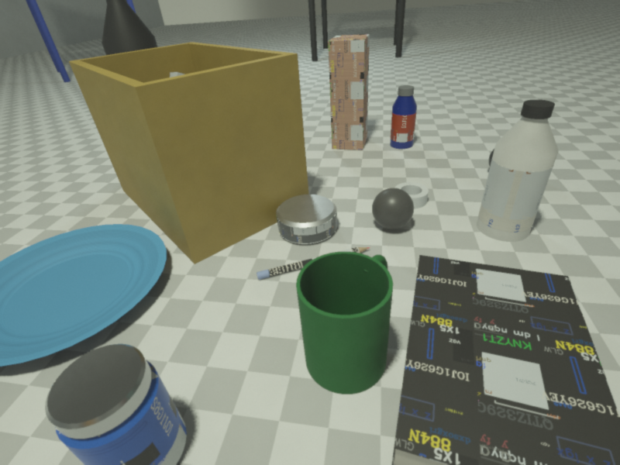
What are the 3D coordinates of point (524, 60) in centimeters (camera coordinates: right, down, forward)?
(81.4, -65.2, 133.5)

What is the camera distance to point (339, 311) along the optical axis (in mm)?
345

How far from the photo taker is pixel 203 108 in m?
0.39

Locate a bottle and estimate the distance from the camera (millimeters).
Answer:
(518, 174), 403 millimeters

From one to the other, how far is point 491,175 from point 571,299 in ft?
0.56

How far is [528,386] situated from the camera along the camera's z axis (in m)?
0.26

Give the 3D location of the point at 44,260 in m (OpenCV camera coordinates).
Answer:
(-0.358, 0.038, 0.474)

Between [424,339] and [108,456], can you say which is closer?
[108,456]

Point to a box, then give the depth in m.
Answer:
[349, 90], 0.671 m

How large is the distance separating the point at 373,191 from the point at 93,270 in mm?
424

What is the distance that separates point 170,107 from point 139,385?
10.61 inches

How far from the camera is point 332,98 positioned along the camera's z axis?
2.255ft

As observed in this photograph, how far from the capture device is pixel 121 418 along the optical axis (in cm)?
20.7

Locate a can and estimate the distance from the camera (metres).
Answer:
(307, 218), 0.466 metres

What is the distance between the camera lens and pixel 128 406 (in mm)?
209

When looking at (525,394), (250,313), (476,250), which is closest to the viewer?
(525,394)

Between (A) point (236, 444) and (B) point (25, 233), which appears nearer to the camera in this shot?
(A) point (236, 444)

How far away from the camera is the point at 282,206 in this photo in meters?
0.50

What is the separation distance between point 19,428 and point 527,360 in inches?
16.63

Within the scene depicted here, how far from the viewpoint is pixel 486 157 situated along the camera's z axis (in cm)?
66.2
